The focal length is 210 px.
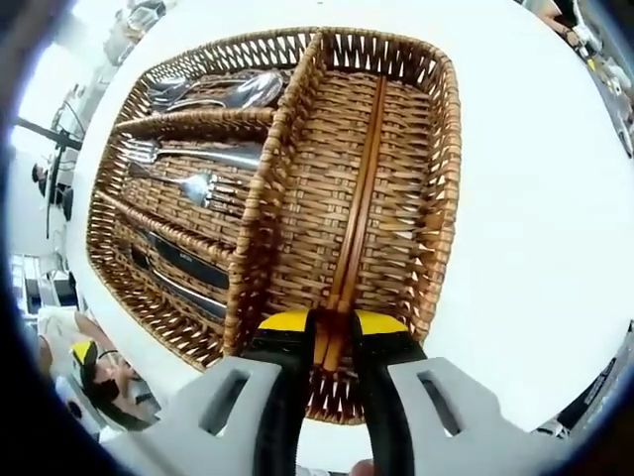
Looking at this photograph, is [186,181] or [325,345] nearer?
[325,345]

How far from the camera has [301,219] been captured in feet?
0.44

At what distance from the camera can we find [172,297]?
143 millimetres

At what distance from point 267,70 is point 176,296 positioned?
0.22 metres

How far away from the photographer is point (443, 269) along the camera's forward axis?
8.0cm

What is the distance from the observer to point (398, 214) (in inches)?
5.03

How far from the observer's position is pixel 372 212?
0.428ft

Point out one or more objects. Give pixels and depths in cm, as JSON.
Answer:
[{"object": "basket", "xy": [441, 149], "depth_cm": 10.1}]

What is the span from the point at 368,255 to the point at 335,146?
0.07 m

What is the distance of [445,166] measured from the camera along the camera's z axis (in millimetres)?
89

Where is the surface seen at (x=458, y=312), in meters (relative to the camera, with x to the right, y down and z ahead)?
(0.098, 0.069, 0.127)

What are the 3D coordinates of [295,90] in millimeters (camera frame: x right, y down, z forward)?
(-19, -75, 102)

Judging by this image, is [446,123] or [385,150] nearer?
[446,123]

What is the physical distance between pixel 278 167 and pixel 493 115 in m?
0.20

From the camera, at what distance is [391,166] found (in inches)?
5.16

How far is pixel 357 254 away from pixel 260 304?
0.235 ft

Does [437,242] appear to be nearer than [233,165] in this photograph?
Yes

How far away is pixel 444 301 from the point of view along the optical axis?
5.09 inches
